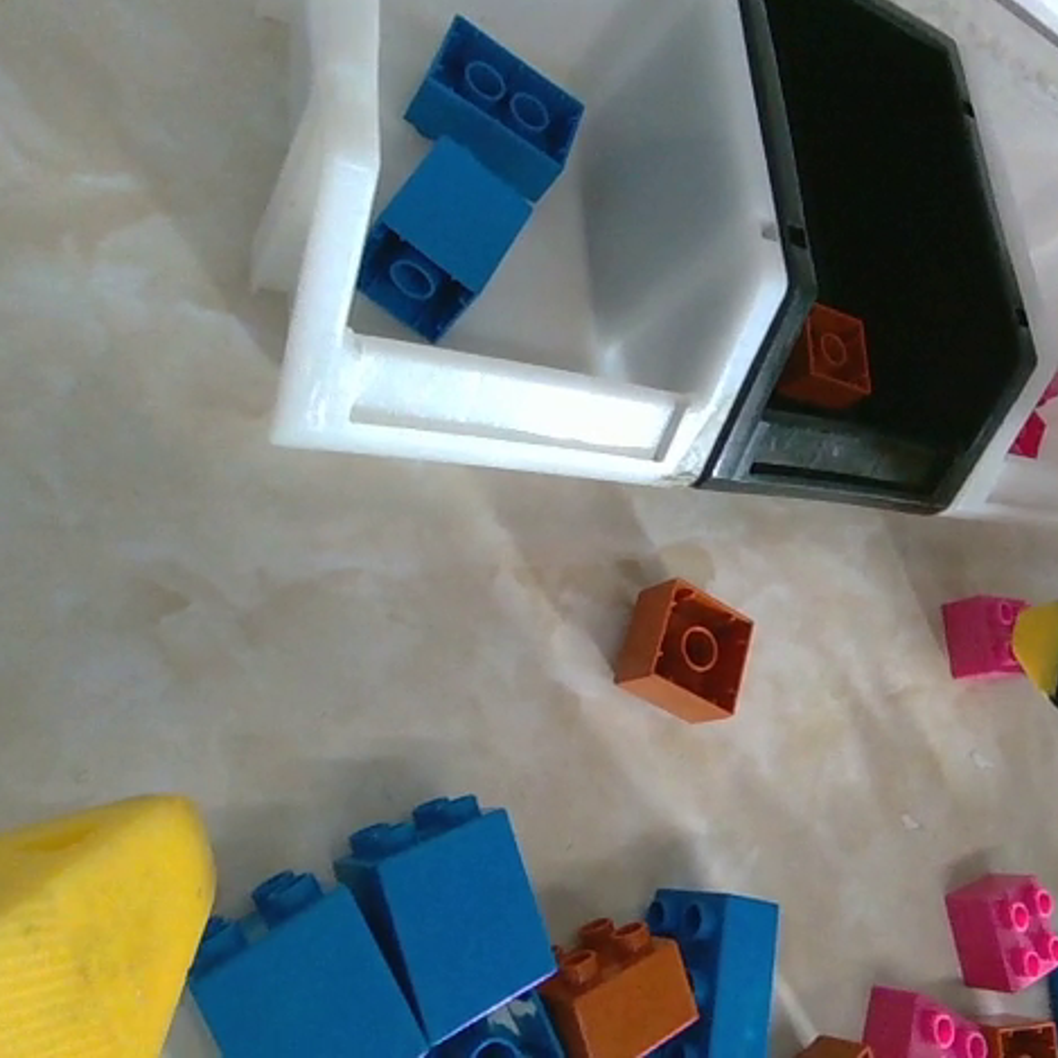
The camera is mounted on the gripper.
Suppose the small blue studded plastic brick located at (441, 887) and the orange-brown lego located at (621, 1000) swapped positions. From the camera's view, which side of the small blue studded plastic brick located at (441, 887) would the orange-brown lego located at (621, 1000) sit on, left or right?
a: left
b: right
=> a
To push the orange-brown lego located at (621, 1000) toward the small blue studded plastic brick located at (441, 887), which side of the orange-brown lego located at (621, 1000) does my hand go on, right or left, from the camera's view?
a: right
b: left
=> a
